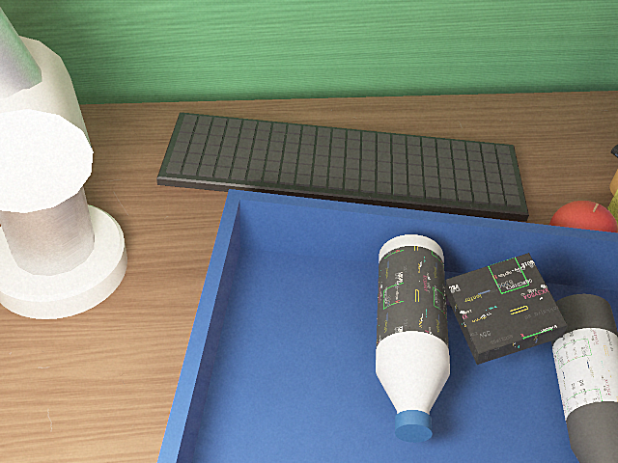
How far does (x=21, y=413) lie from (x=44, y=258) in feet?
0.46

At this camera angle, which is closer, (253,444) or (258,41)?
(253,444)

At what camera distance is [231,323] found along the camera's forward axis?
67.1cm

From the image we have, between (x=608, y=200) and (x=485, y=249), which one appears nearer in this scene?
(x=485, y=249)

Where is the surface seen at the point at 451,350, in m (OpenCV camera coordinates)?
(0.138, 0.116, 0.666)

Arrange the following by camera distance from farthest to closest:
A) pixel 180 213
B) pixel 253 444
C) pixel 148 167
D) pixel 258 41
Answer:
pixel 258 41 → pixel 148 167 → pixel 180 213 → pixel 253 444

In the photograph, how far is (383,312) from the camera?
621 mm

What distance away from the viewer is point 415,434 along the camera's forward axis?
0.56 meters

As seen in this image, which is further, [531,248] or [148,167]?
[148,167]

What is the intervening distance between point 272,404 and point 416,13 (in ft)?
2.00

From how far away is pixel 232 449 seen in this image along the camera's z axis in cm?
58.1

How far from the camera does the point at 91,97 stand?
3.256ft

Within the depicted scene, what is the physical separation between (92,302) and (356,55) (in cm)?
54.6

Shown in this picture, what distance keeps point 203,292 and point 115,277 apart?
4.96 inches

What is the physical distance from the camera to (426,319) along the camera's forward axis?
1.961 ft

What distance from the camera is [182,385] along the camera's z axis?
539mm

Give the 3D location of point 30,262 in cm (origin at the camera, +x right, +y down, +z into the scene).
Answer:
(-26.2, 2.9, 64.4)

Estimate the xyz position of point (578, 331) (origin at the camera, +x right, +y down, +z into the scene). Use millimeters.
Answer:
(245, 91, 623)

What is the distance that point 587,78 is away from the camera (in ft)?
3.58

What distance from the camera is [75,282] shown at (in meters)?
0.65

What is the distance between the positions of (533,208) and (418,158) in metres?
0.15

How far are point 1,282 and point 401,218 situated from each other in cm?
39.0

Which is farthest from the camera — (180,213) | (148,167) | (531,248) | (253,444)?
(148,167)
